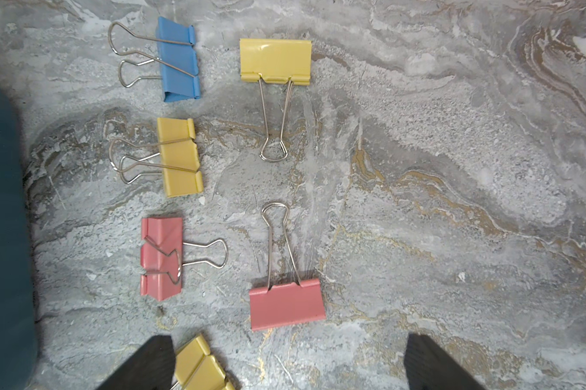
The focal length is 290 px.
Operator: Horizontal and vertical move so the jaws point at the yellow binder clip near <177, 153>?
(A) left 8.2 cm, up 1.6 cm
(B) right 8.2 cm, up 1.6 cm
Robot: (A) left 8.2 cm, up 1.6 cm
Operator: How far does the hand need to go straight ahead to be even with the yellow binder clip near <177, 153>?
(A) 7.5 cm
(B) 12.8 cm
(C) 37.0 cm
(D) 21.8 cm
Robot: (B) 12.8 cm
